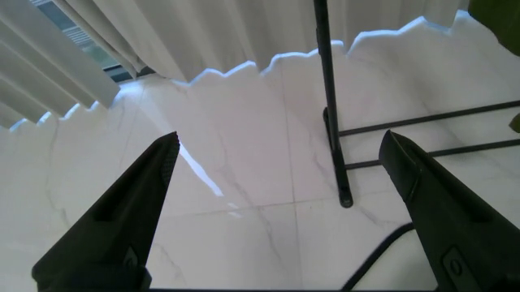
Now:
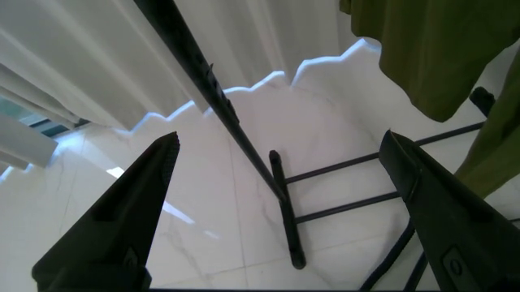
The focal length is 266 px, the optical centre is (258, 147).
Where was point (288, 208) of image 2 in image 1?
[339, 156]
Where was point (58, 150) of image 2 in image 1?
[120, 95]
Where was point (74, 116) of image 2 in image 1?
[140, 64]
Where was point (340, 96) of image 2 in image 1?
[395, 67]
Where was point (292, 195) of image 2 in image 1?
[343, 147]
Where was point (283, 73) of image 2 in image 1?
[341, 42]
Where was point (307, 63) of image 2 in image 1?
[364, 35]
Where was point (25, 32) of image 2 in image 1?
out of view
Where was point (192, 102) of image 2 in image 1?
[249, 62]
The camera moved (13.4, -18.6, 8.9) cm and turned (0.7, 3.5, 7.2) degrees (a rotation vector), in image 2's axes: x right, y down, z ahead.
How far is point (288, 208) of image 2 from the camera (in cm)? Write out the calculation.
Same point in image 1: (339, 156)
Lens distortion: small
Corrected for the turn = (339, 156) rotated by (-0.7, -3.5, -7.2) degrees = (322, 150)
Shift in y = 150 − 208 = -58 px
Pixels from centre = 150 − 147 = 3 px
Depth = (focal length × move down − pixels from centre × move ahead) / shift = (266 × (-18.6) − 3 × 8.9) / (-58) = (-4947.6 − 26.7) / (-58) = -4974.3 / (-58) = 85.8 cm
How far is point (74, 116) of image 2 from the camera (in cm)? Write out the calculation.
Same point in image 1: (140, 64)
Lens distortion: small
Corrected for the turn = (140, 64) rotated by (-0.7, -3.5, -7.2) degrees = (111, 82)
Shift in x = 111 − 74 = 37 px
Pixels from centre = 111 − 258 = -147 px
Depth = (focal length × move right − pixels from centre × move ahead) / shift = (266 × 13.4 − (-147) × 8.9) / 37 = (3564.4 − (-1308.3)) / 37 = 4872.7 / 37 = 131.7 cm
